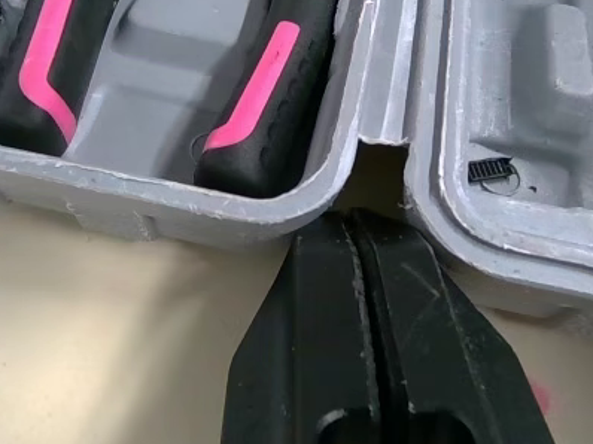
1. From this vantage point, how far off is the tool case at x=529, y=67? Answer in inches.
Roughly 3.9 in from the viewpoint.
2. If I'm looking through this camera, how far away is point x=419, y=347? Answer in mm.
Depth: 61 mm.
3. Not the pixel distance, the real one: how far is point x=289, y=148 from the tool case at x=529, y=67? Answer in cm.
roughly 4.8 cm
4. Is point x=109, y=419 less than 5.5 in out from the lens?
Yes
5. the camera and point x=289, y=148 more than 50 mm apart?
Yes
